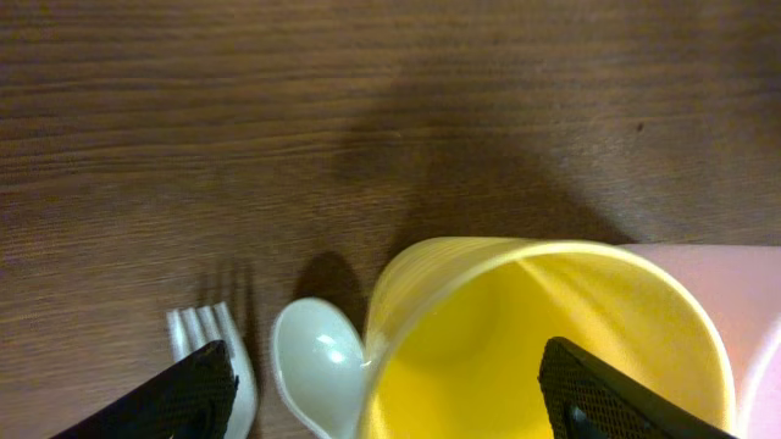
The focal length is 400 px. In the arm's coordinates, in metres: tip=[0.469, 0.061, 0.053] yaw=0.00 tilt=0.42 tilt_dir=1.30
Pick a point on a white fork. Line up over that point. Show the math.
White fork: pixel (197, 328)
Where the gripper would land: (371, 298)
Error right in the image ≈ -0.064 m
Error up in the image ≈ -0.009 m
Image right, in the arm's axes = (cos(yaw), sin(yaw)) = (cos(0.00), sin(0.00)) = (1.000, 0.000)
Image up, in the arm's axes = (-sin(yaw), cos(yaw)) = (0.000, 1.000)
Move = error right * image right + error up * image up = -0.064 * (1.000, 0.000) + (-0.009) * (0.000, 1.000) = (-0.064, -0.009) m
New position = tip + move = (0.469, 0.061) + (-0.064, -0.009) = (0.405, 0.052) m
Distance to move = sqrt((-0.064)^2 + (-0.009)^2) = 0.065 m
Lined up before moving (within 0.02 m)? 0.065 >= 0.02, so no
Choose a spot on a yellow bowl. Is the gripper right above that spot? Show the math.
Yellow bowl: pixel (478, 296)
Where the gripper would land: (371, 298)
Error right in the image ≈ 0.042 m
Error up in the image ≈ 0.001 m
Image right, in the arm's axes = (cos(yaw), sin(yaw)) = (cos(0.00), sin(0.00)) = (1.000, 0.000)
Image up, in the arm's axes = (-sin(yaw), cos(yaw)) = (0.000, 1.000)
Move = error right * image right + error up * image up = 0.042 * (1.000, 0.000) + 0.001 * (0.000, 1.000) = (0.042, 0.001) m
New position = tip + move = (0.469, 0.061) + (0.042, 0.001) = (0.511, 0.062) m
Distance to move = sqrt(0.042^2 + 0.001^2) = 0.042 m
Lined up (within 0.02 m)? 0.042 >= 0.02, so no
